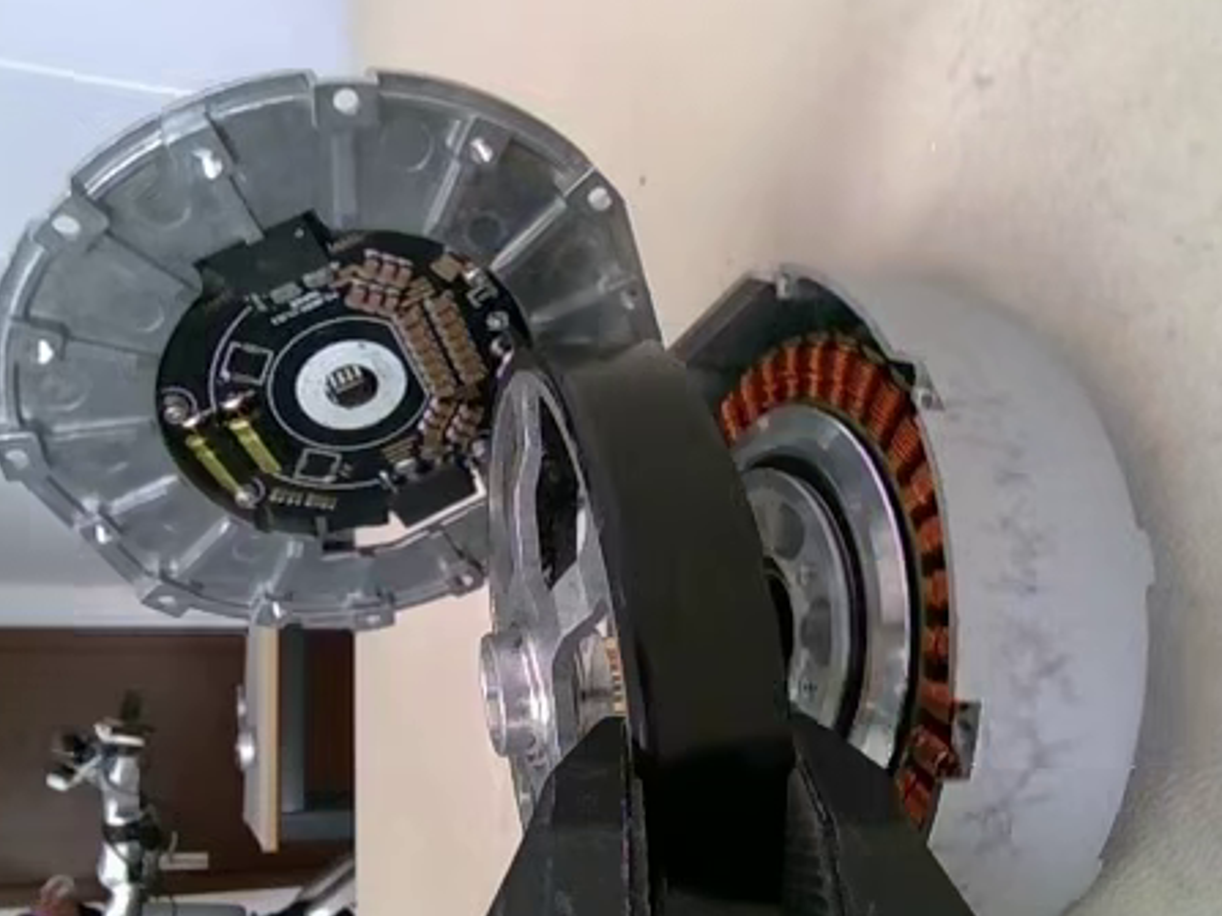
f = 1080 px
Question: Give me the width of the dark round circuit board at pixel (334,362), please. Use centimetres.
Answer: approximately 4.8 cm

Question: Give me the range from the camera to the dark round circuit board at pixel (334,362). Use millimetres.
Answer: approximately 152 mm

